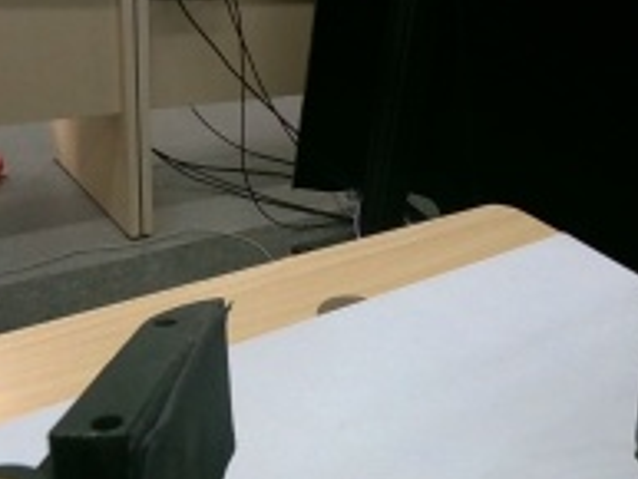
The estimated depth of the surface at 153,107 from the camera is 5.6 feet.
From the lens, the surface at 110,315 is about 1.5 feet away.
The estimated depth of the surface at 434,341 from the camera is 1.4 feet.
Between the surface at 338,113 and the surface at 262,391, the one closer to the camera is the surface at 262,391.
